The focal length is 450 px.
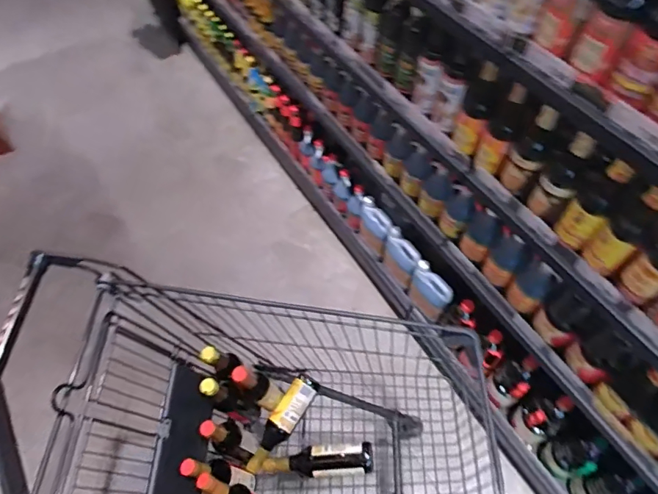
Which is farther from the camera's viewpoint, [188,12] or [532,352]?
[188,12]

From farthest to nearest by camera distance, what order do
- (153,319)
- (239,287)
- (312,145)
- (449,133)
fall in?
(239,287), (312,145), (449,133), (153,319)

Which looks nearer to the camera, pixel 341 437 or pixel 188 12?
pixel 341 437

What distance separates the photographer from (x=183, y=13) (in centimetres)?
230.7

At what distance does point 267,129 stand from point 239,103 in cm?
26.3

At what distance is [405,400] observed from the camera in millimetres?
1090

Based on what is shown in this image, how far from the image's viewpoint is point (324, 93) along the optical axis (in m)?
1.481

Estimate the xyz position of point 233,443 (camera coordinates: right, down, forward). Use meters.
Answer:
(-0.207, 0.424, 0.967)

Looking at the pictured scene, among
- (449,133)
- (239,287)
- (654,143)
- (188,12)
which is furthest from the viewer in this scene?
(188,12)

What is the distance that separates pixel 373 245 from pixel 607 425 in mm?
864

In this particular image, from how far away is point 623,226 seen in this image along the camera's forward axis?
77.7 centimetres

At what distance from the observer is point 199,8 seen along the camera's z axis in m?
2.142

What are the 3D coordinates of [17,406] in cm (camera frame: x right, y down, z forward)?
(-103.0, 52.7, 148.3)

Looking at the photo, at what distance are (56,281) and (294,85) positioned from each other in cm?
109.1

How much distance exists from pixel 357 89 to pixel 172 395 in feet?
3.114

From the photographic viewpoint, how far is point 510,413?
132.7cm

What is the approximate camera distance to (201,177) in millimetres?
2133

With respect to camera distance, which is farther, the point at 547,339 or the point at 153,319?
the point at 547,339

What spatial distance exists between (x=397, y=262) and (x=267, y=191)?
2.601 feet

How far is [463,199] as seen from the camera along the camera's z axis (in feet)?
3.704

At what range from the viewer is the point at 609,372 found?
37.47 inches

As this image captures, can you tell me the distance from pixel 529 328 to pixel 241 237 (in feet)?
4.315

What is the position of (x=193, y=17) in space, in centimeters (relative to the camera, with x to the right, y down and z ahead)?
(-68.9, -116.7, 227.6)
